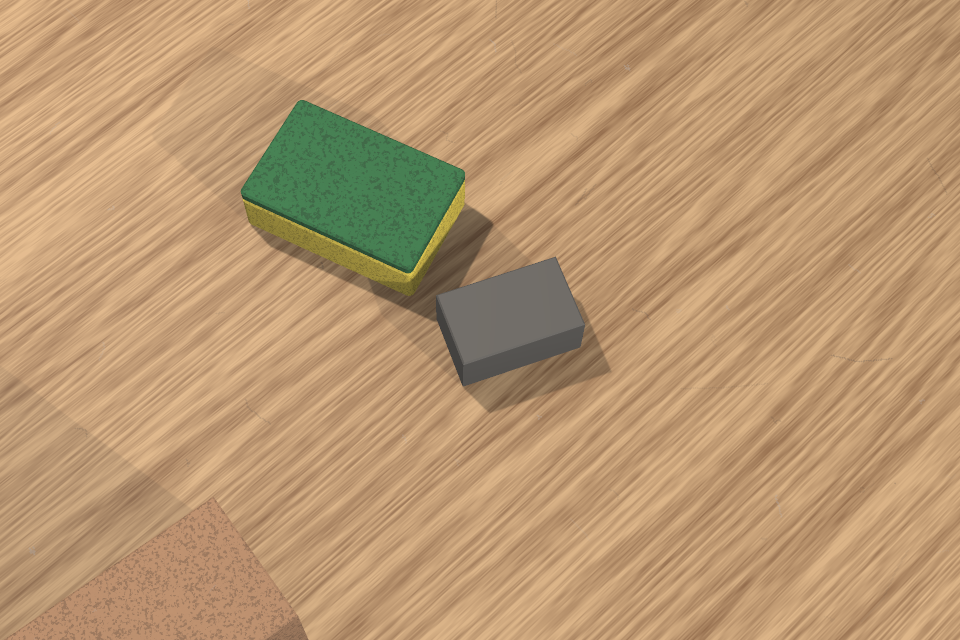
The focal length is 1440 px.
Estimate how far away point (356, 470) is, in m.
0.644
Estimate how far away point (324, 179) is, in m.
0.669
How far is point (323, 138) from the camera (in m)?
0.678
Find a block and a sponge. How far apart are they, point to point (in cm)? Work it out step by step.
Block: at (509, 321), depth ≈ 64.5 cm
Sponge: at (354, 196), depth ≈ 66.5 cm
Difference in the image plane ≈ 9.2 cm
Depth difference = 66.5 − 64.5 = 2.0 cm
Straight-line distance = √(difference in the image plane² + depth difference²) = √(9.2² + 2.0²) = 9.4 cm
